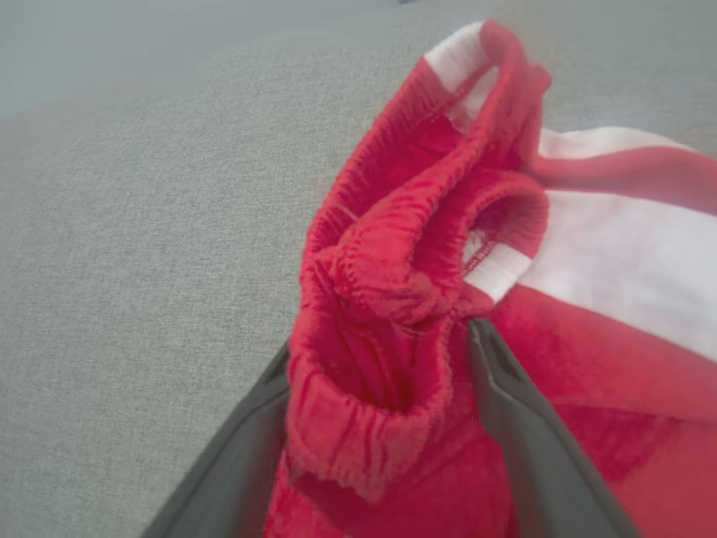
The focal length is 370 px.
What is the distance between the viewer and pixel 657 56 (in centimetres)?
17.4

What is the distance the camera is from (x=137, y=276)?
8.15 inches

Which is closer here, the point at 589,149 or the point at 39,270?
the point at 589,149

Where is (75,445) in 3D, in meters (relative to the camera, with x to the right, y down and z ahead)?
(-0.131, 0.082, 0.175)

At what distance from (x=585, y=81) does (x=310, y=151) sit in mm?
152

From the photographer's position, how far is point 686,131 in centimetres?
14.9

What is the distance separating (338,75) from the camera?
23.4cm

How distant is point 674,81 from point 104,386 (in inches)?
12.48

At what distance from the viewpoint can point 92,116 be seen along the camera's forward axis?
1.081ft

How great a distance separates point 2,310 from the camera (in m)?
0.237

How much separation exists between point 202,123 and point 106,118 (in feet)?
0.401

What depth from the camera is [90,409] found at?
0.180 metres

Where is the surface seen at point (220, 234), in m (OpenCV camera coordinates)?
(-0.073, -0.019, 0.200)

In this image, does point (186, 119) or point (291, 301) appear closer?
point (291, 301)

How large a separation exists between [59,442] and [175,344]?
0.239 feet

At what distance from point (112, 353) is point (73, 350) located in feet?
0.095

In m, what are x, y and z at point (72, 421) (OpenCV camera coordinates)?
(-0.137, 0.073, 0.181)

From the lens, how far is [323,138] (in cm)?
21.2

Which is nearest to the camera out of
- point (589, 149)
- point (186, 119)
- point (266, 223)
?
point (589, 149)

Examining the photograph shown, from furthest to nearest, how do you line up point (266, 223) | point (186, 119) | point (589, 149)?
point (186, 119) → point (266, 223) → point (589, 149)

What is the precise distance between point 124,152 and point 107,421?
0.193 metres

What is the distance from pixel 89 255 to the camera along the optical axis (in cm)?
23.0

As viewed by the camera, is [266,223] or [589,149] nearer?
[589,149]
